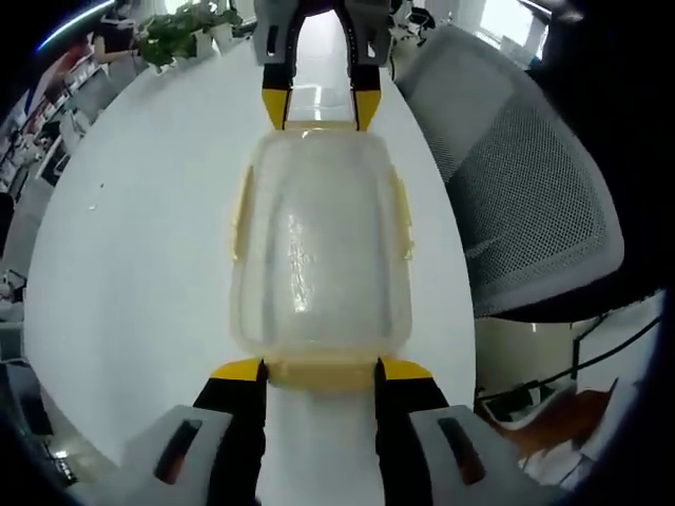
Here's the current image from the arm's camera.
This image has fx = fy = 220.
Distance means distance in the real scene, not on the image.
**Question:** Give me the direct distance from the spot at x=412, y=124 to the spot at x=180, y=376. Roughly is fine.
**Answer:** 17 in.

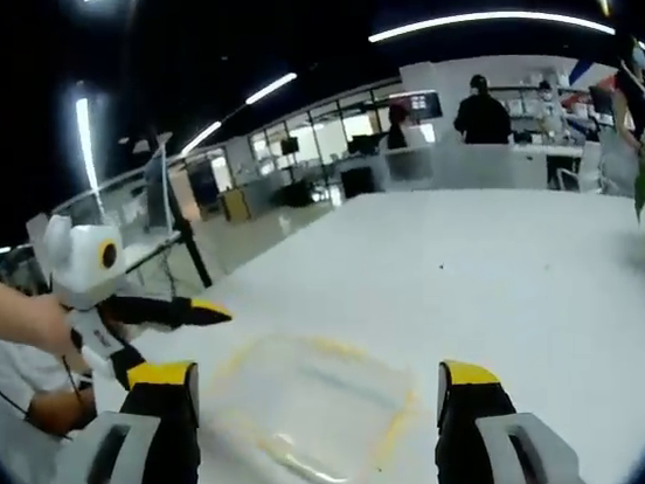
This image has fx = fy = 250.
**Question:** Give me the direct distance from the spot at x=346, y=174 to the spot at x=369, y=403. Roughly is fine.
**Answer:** 179 in.

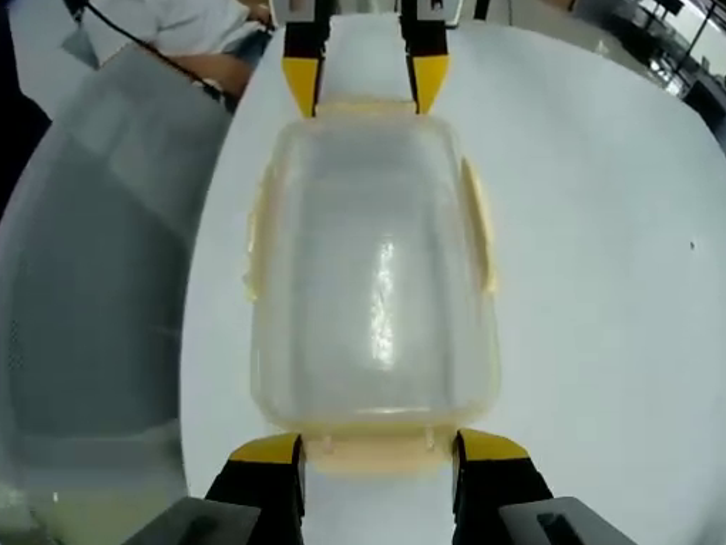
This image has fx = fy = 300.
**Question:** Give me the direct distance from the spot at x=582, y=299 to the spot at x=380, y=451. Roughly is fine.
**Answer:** 9 in.

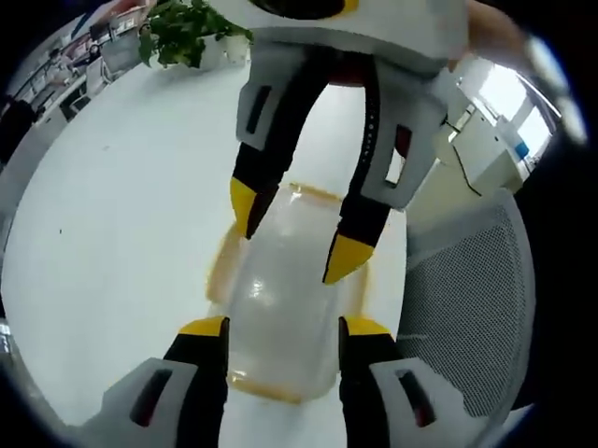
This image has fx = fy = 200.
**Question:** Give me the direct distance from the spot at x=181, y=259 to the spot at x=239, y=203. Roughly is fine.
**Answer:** 5 in.

